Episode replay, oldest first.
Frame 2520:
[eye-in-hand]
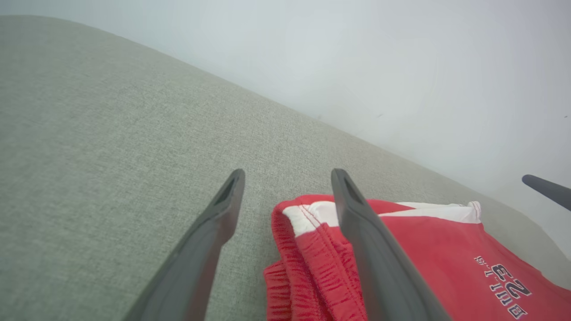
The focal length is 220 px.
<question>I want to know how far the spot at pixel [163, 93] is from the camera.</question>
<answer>about 210 millimetres</answer>
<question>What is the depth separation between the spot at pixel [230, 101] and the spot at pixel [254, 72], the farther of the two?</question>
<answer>about 195 millimetres</answer>
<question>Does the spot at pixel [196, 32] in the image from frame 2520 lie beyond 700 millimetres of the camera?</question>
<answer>no</answer>
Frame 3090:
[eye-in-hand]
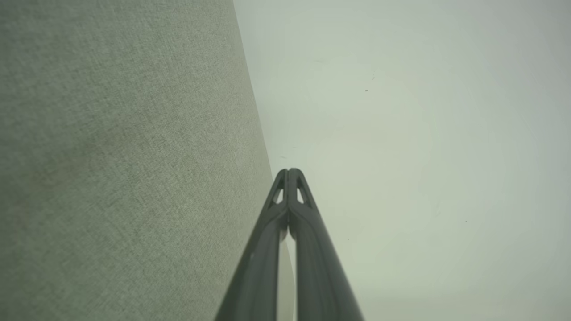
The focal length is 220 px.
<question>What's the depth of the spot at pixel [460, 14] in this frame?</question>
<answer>about 360 millimetres</answer>
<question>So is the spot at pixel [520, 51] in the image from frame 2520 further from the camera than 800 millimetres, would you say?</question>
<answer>no</answer>
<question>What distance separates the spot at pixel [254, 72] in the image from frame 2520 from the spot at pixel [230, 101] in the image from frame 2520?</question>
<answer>about 230 millimetres</answer>
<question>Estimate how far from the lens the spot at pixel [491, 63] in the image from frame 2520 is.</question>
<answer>about 393 millimetres</answer>
